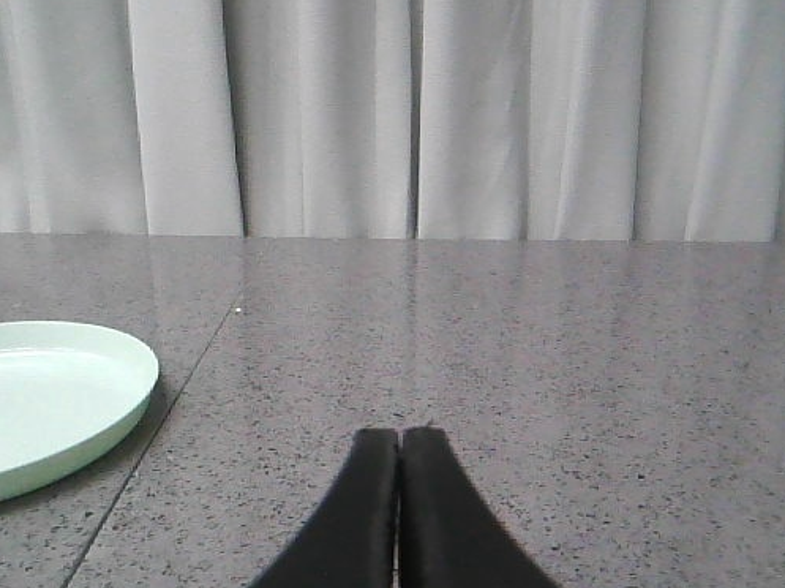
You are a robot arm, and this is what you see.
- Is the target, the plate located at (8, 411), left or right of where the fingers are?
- Left
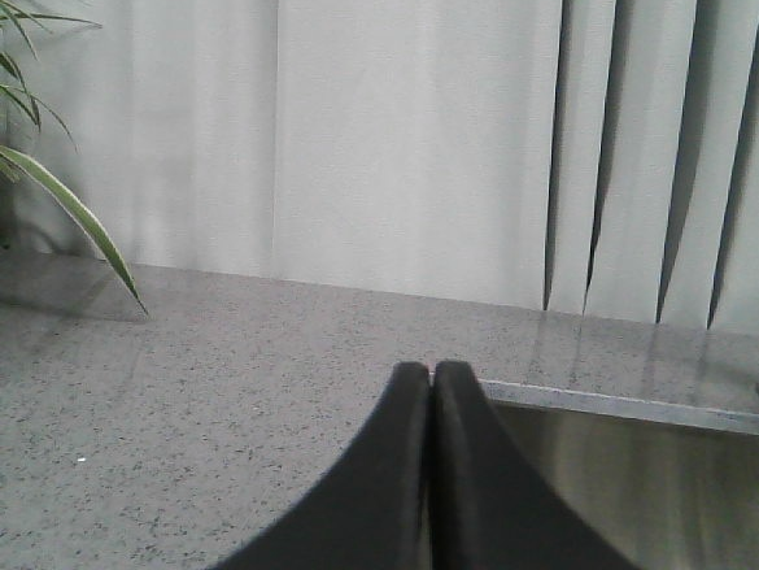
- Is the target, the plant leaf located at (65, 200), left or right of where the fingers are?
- Left
